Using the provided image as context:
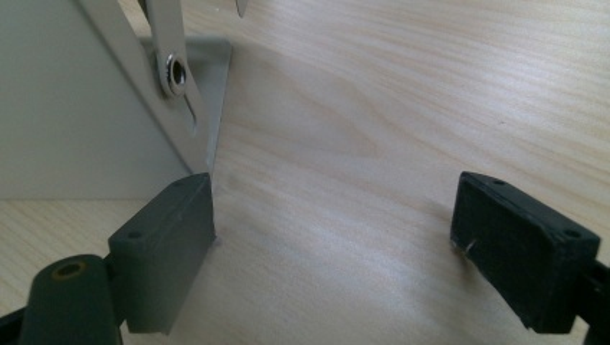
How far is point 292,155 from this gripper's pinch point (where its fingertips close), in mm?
19

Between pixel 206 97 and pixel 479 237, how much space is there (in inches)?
4.31

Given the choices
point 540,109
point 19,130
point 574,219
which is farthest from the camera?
point 540,109

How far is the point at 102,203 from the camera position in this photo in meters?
0.109

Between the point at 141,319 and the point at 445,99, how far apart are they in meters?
0.128

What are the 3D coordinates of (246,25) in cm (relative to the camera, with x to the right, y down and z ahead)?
(-2.8, -7.2, 15.3)

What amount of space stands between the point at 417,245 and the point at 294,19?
121mm

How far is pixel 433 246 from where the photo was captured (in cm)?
10.0

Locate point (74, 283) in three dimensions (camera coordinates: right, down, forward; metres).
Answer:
(-0.036, 0.018, 0.049)

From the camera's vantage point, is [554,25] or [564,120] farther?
[554,25]

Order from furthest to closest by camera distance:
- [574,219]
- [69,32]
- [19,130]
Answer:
1. [574,219]
2. [19,130]
3. [69,32]

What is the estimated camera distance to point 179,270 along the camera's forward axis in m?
0.066

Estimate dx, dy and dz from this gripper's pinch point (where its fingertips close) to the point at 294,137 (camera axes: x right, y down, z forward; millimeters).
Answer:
(-13, -20, 9)

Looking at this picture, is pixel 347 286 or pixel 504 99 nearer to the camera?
pixel 347 286

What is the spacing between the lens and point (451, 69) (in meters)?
0.138

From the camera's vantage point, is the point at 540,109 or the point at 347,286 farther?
the point at 540,109

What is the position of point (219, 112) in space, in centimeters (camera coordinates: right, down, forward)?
(-3.4, -2.4, 12.5)

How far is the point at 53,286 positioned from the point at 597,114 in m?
0.180

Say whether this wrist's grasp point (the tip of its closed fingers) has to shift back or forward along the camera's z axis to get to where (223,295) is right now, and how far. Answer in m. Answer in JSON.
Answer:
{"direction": "back", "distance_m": 0.019}

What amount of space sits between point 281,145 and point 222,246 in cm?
4.2

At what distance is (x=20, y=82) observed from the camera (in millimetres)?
62

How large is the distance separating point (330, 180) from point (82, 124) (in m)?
0.074

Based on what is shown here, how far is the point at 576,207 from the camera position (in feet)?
0.348

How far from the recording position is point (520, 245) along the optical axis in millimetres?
67

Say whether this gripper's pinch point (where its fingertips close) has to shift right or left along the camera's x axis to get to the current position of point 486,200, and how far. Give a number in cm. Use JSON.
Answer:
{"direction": "right", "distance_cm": 3.6}

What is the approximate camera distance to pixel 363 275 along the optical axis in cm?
9.6

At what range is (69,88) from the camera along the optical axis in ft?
0.206
